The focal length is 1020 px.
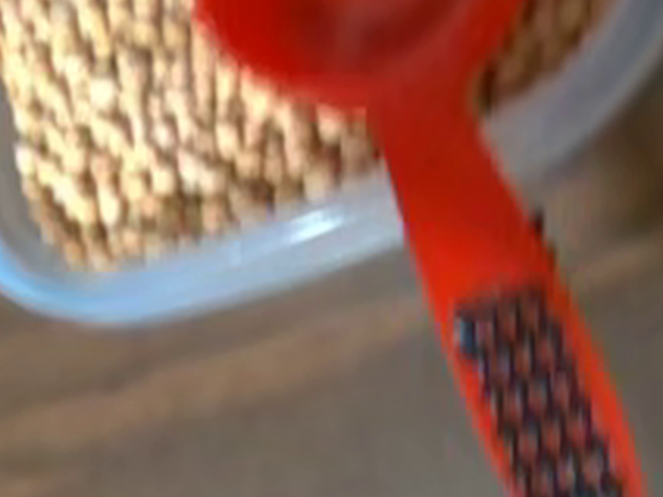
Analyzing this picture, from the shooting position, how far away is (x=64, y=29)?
23.1cm

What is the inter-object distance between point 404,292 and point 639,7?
3.92 inches

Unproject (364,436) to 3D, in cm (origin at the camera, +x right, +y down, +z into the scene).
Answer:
(0.8, 4.7, 25.6)

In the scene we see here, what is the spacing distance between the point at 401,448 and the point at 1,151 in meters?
0.120

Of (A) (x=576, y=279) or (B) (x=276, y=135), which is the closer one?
(B) (x=276, y=135)

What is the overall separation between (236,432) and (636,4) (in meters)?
0.148

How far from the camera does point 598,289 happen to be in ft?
0.787

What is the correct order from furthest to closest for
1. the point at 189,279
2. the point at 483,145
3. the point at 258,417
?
the point at 258,417 → the point at 189,279 → the point at 483,145

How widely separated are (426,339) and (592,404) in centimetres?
9.4

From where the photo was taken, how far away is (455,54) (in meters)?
0.181

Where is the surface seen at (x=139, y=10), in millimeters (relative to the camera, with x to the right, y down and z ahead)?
(-44, -53, 230)

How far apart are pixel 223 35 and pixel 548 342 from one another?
0.091 m

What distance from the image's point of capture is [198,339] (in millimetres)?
276

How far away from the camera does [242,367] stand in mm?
270

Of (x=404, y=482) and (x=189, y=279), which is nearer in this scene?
(x=189, y=279)

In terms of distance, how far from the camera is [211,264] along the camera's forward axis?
19.7 cm

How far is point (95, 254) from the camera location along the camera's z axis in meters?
0.219

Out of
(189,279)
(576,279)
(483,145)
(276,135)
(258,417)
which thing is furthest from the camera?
(258,417)

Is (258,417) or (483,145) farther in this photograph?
(258,417)

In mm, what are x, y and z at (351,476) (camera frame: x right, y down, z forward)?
(5, 58, 257)

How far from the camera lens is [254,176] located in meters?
0.220

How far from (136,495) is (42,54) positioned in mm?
124

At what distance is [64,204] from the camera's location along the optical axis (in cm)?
22.8
